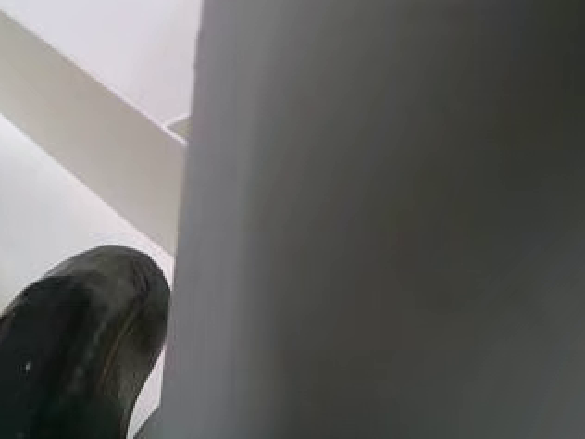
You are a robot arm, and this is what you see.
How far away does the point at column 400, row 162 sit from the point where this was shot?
5.4 centimetres
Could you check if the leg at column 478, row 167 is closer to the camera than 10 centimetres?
yes
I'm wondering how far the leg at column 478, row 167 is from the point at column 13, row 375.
4.1 centimetres
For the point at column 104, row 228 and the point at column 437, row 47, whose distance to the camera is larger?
the point at column 104, row 228
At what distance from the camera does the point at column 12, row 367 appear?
6.3 centimetres
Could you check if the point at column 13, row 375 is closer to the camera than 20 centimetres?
yes
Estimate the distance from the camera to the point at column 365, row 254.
5.7 centimetres
